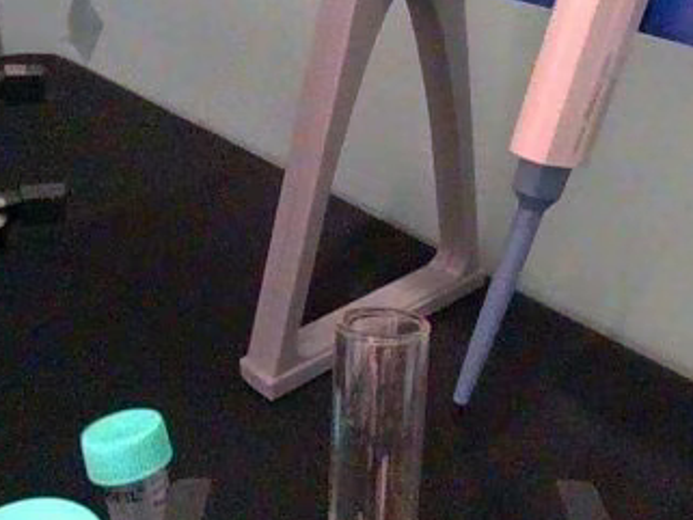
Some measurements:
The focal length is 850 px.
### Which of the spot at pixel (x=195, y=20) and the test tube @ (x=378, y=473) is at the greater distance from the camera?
The spot at pixel (x=195, y=20)

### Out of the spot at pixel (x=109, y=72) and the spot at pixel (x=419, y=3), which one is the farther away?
The spot at pixel (x=109, y=72)

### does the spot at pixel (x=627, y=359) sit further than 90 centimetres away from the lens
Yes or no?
No

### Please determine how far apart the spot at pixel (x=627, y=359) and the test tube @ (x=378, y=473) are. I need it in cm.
34.9 centimetres

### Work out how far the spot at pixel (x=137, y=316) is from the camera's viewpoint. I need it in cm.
47.3 centimetres

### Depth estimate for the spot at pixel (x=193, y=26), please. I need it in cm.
67.5 centimetres

